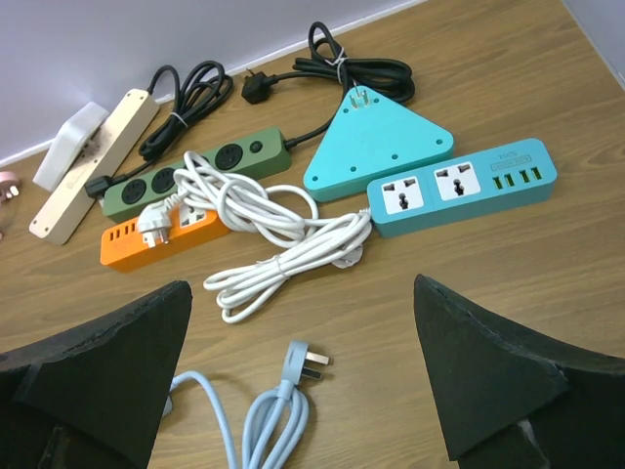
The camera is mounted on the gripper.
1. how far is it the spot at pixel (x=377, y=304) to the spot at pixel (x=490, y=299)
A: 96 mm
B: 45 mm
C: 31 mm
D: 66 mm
A
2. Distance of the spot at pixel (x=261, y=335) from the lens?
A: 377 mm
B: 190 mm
A
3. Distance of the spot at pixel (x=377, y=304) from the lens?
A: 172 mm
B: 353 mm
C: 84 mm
B
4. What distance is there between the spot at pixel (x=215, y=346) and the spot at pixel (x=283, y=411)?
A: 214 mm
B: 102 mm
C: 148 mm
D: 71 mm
B
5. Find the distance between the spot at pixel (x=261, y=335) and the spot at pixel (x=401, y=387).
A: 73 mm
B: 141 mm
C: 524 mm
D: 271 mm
B
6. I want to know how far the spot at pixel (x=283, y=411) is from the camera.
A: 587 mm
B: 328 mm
B
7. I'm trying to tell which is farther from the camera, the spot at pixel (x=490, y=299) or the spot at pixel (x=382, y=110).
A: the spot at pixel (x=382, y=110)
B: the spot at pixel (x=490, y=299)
A
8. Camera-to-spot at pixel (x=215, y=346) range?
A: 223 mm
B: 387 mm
B
